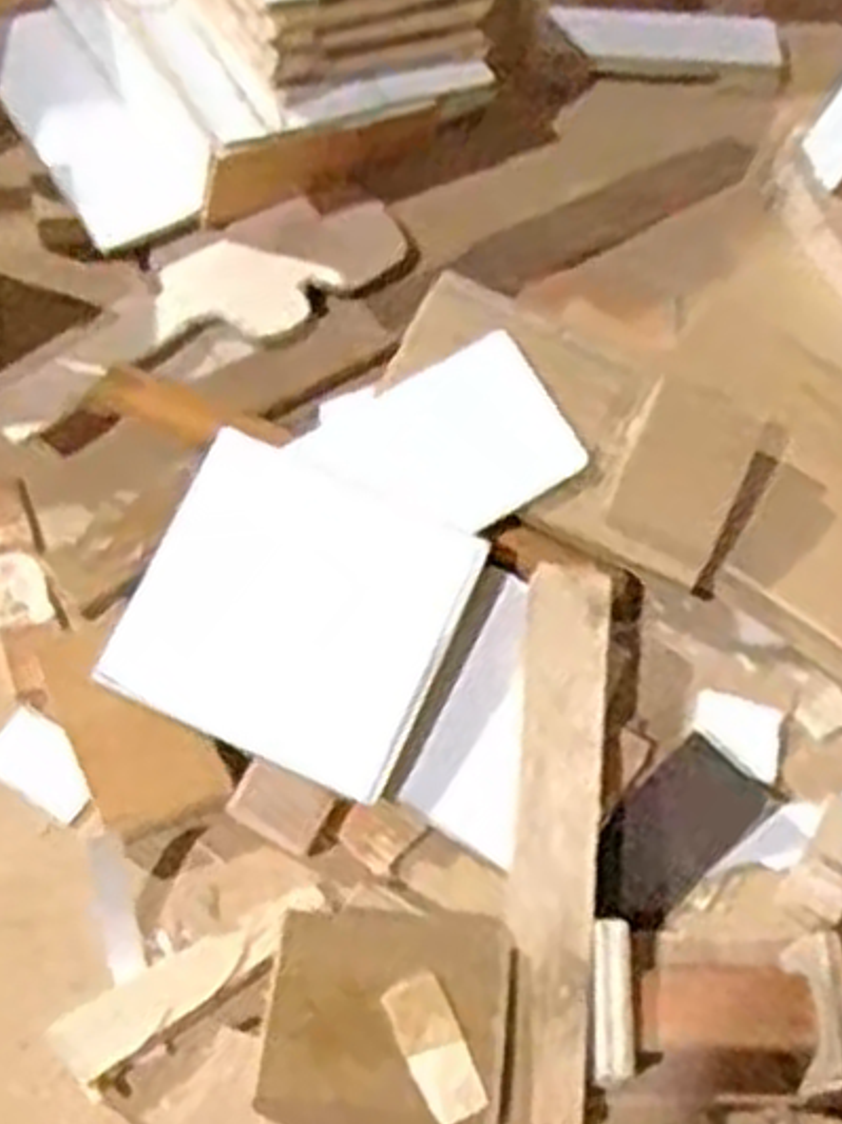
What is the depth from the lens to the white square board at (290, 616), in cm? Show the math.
Opposite edges: (158, 544), (440, 673)
Actual span parallel to the image plane ≈ 10.4 cm
Span in the image = √((440 − 158)² + (673 − 544)²) = 310 px
Focal length ≈ 1480 px
Depth = focal length × actual span ÷ span in the image = 1480 × 10.4 ÷ 310 = 49.7 cm
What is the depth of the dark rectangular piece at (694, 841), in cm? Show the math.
Opposite edges: (742, 766), (599, 914)
Actual span parallel to the image plane ≈ 6.9 cm
Span in the image = √((742 − 599)² + (914 − 766)²) = 206 px
Depth = focal length × actual span ÷ span in the image = 1480 × 6.9 ÷ 206 = 49.6 cm
